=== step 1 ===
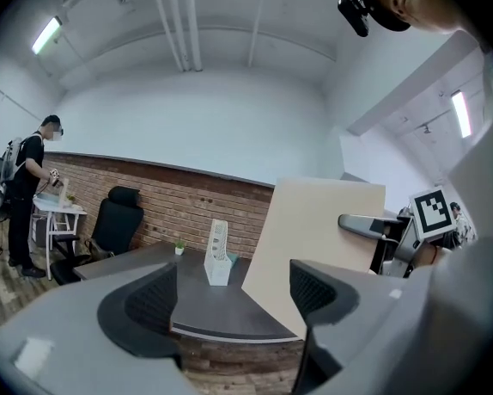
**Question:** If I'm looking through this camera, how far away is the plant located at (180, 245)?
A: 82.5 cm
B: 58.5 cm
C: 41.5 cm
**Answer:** A

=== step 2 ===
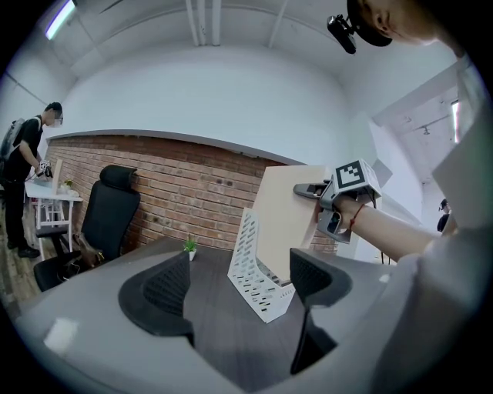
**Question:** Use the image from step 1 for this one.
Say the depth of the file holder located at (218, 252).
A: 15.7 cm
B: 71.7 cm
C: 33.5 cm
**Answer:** B

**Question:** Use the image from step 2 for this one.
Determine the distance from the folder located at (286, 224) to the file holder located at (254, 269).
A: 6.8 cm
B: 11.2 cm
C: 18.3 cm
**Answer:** C

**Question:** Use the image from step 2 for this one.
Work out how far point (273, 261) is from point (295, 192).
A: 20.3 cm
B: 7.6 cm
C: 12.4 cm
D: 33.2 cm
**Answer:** A

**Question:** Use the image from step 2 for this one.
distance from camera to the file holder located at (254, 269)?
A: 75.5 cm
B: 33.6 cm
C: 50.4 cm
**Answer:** B

